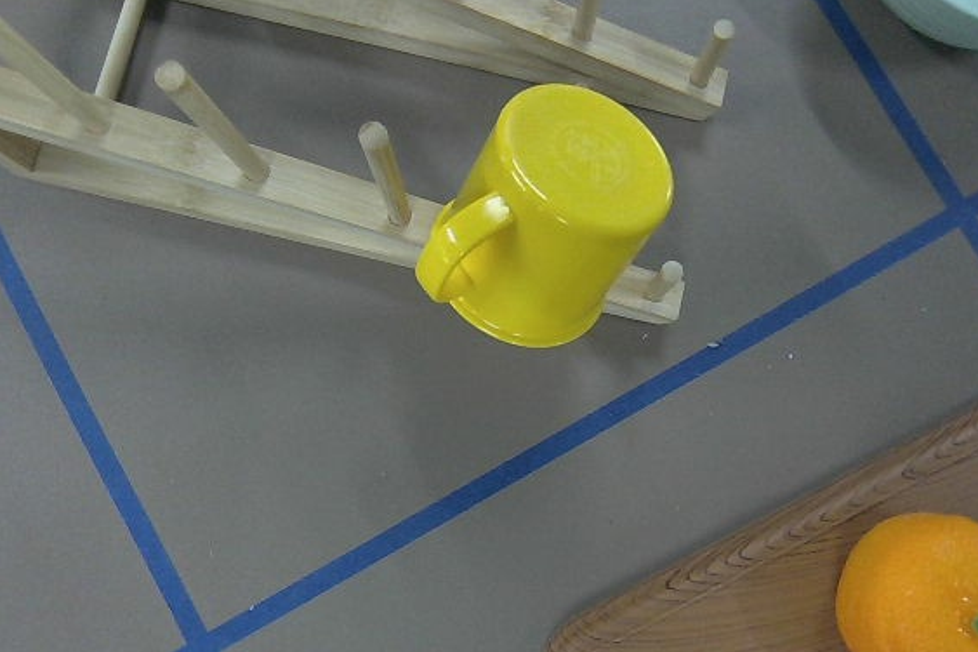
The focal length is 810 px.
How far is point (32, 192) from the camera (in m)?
0.373
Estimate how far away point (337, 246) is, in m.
0.363
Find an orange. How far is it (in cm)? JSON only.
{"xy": [940, 604], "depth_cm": 29.4}
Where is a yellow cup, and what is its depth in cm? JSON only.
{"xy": [565, 192], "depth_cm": 26.1}
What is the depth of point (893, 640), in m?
0.298
